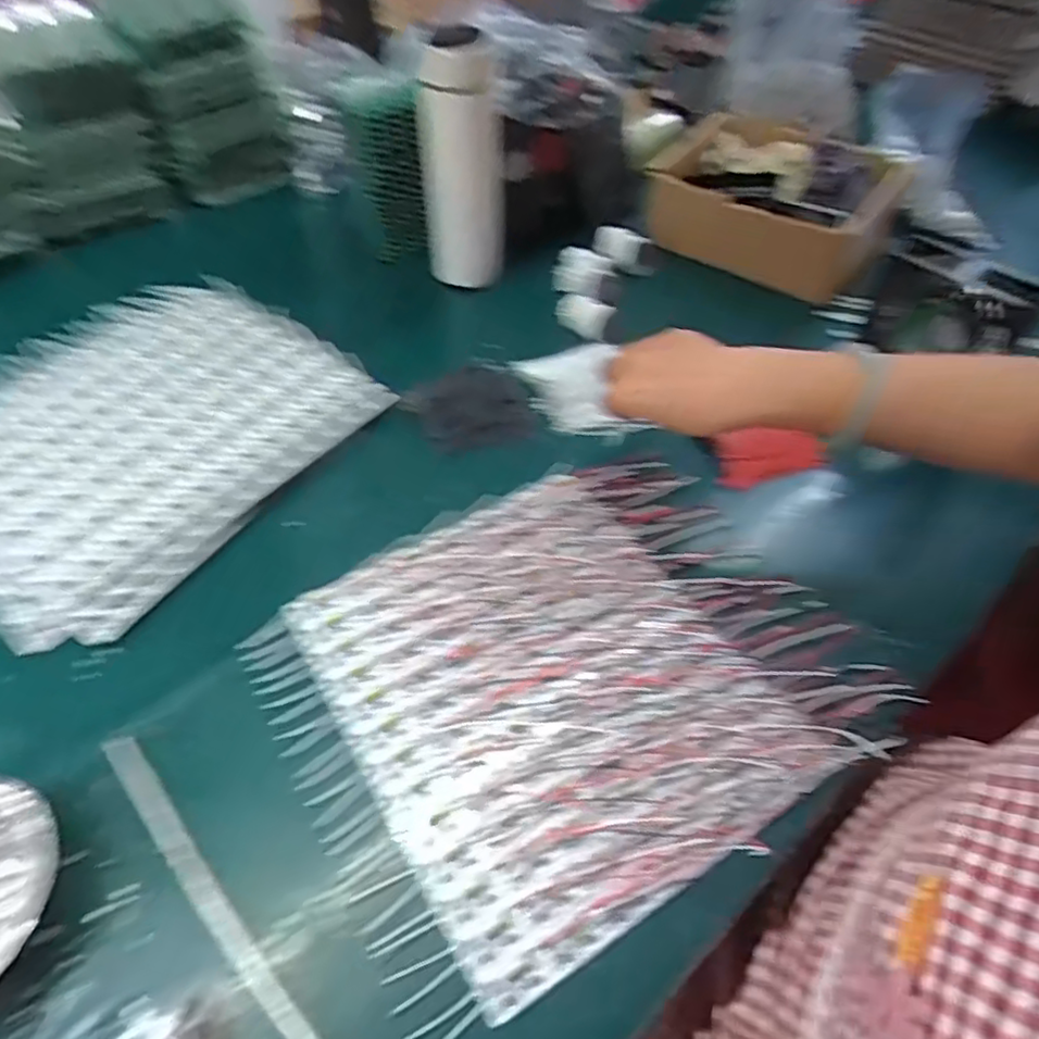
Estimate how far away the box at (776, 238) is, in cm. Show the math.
Opposite edges: (647, 167), (883, 247)
Real size ≈ 26.5 cm
Apparent size = sqrt((883 - 647)^2 + (247 - 167)^2) = 249 px
Focal length ≈ 710 px
Depth = focal length * real size / apparent size = 710 * 26.5 / 249 = 75.6 cm
